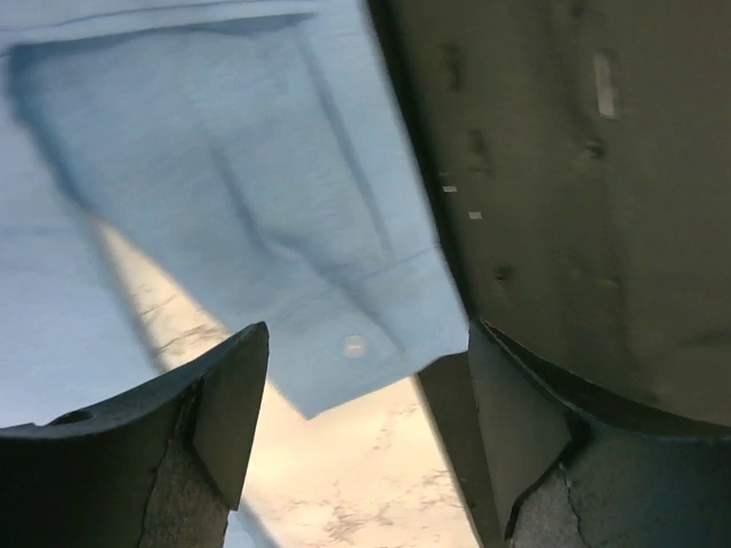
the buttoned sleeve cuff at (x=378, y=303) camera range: 19.5 cm.
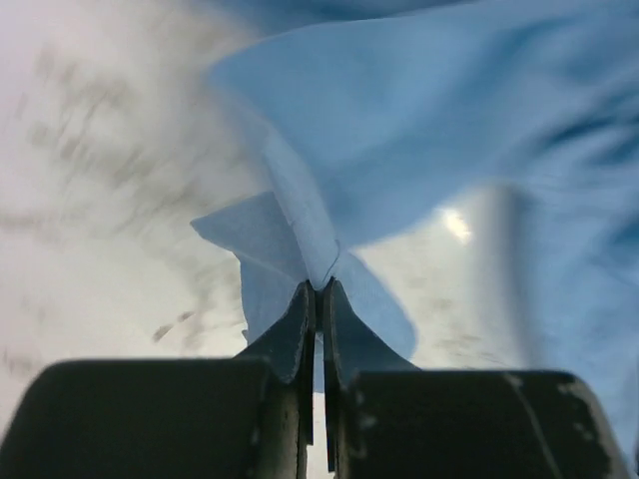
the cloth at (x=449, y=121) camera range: 26.1 cm.
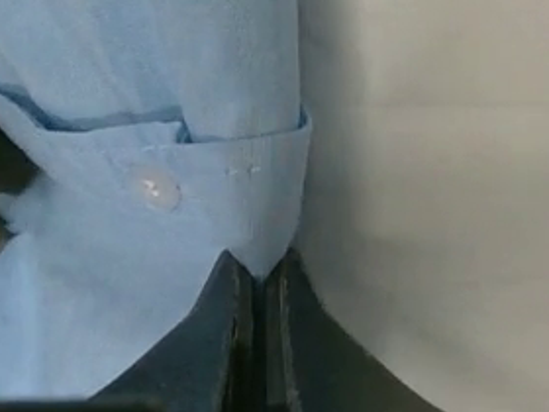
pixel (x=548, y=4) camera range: 11.3 cm.
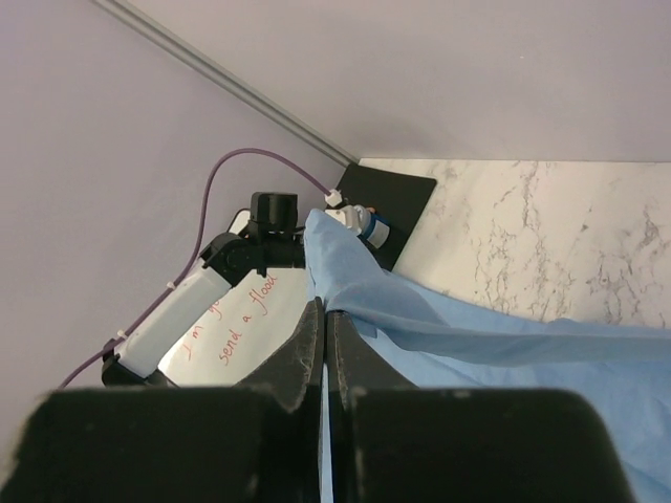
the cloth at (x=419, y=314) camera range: 18.6 cm.
